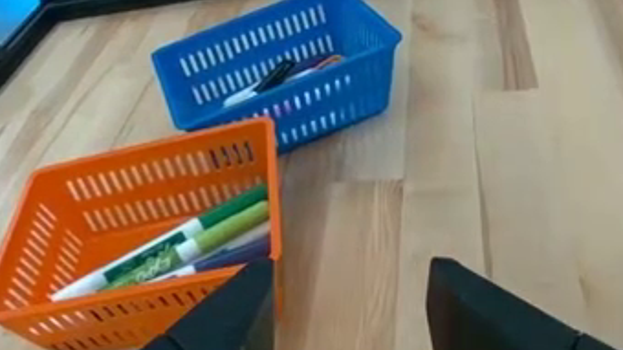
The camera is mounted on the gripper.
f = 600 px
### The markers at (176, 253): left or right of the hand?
I'm going with left.

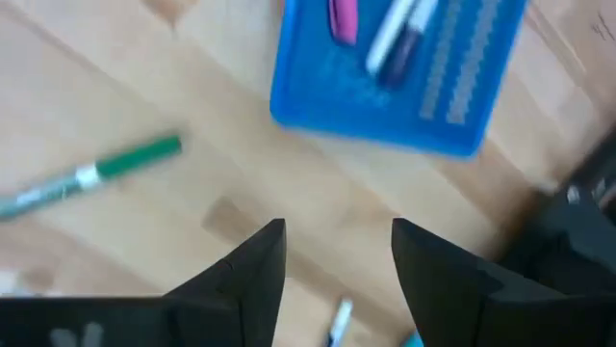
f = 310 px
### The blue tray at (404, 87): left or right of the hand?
I'm going with right.

